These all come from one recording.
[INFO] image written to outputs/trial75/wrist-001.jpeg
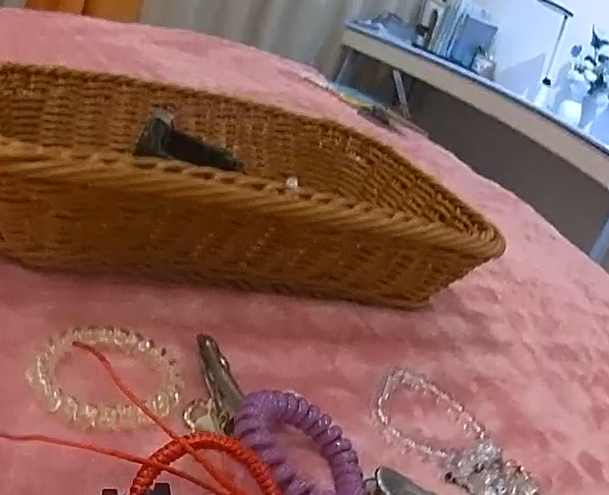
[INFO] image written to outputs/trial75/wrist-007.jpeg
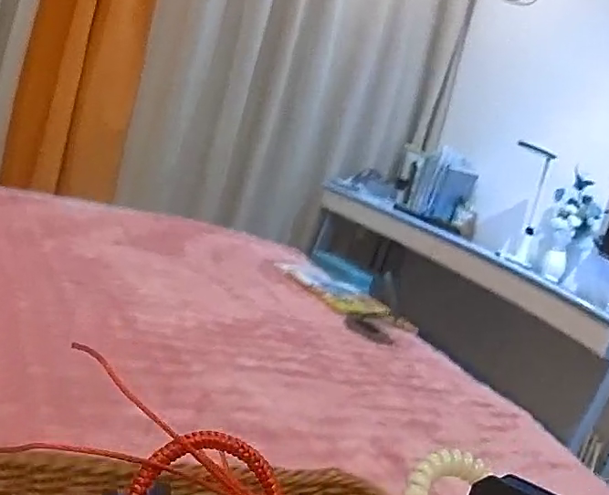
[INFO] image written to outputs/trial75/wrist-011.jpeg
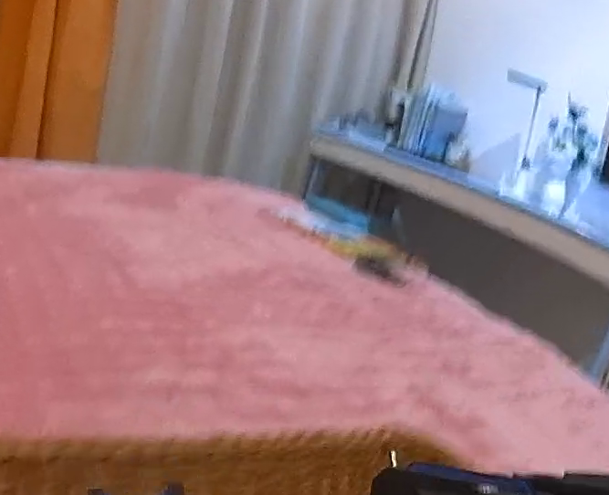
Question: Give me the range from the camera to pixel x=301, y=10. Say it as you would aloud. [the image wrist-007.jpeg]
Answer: two hundred fifteen centimetres

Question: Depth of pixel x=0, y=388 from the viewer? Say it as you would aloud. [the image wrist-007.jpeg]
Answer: thirty-nine centimetres

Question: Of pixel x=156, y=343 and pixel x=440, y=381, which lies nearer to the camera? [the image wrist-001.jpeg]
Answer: pixel x=156, y=343

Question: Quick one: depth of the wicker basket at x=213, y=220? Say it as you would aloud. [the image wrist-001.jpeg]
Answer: twenty-four centimetres

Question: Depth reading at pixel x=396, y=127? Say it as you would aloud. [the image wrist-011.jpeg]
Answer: two hundred forty-two centimetres

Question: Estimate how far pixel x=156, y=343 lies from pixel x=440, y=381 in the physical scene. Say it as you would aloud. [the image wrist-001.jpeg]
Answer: fourteen centimetres

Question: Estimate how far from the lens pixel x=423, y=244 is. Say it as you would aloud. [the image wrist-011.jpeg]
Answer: two hundred thirty-two centimetres

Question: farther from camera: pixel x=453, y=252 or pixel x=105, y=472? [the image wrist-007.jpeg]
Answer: pixel x=453, y=252

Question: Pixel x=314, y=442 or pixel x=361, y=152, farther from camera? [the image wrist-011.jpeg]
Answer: pixel x=361, y=152

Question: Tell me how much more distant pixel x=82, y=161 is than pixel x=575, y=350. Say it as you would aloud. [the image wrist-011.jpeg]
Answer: twenty-seven centimetres

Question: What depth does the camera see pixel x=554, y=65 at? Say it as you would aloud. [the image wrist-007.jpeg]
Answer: two hundred twelve centimetres

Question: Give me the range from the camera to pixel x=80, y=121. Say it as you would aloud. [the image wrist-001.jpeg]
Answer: thirty-four centimetres

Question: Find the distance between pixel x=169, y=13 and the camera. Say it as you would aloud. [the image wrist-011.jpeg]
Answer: one hundred eighty-six centimetres

